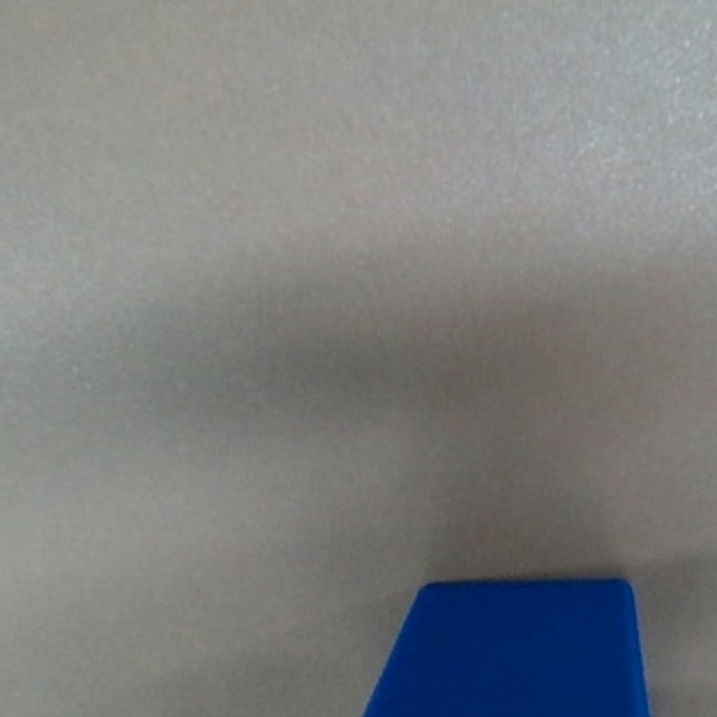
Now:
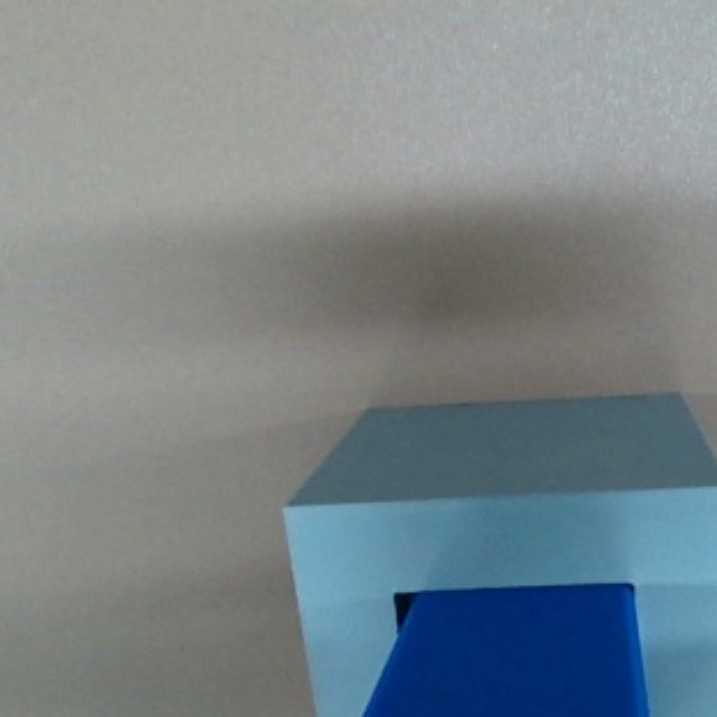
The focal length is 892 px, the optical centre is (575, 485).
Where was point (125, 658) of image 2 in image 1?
out of view
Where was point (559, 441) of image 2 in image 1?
out of view
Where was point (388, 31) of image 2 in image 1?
out of view
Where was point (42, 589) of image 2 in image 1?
out of view
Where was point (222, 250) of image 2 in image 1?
out of view
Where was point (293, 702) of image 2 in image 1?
out of view
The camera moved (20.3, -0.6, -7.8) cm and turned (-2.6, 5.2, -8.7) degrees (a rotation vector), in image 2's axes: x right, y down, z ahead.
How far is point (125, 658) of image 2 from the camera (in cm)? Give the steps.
Match in image 1: out of view, so can't triangulate
Depth ≈ 27.7 cm
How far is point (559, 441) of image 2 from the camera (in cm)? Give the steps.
Match in image 1: out of view, so can't triangulate
Depth ≈ 21.3 cm
